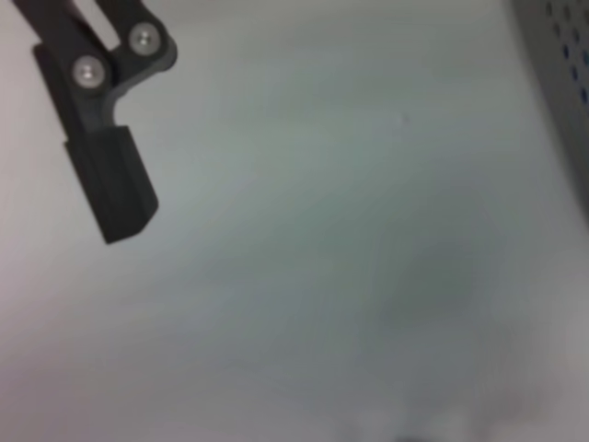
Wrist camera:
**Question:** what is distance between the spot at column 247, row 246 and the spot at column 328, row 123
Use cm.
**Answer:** Roughly 7.0 centimeters.

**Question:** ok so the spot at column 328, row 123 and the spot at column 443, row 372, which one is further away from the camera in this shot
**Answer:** The spot at column 328, row 123.

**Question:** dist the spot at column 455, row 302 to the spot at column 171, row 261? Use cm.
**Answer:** Roughly 12.3 centimeters.

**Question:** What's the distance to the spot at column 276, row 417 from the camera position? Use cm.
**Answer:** Roughly 22.4 centimeters.

